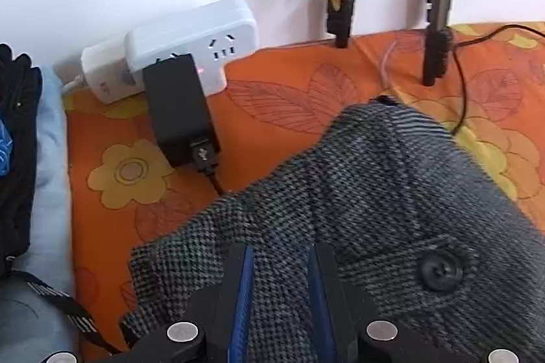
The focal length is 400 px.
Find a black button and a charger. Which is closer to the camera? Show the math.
Black button: at (438, 267), depth ≈ 12.9 cm
Charger: at (179, 112), depth ≈ 23.5 cm
Comparison: 12.9 < 23.5
Closer: black button
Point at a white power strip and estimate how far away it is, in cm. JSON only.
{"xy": [215, 33], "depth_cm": 26.2}
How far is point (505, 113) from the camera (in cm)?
28.2
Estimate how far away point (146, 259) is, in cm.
14.3
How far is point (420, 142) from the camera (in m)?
0.16
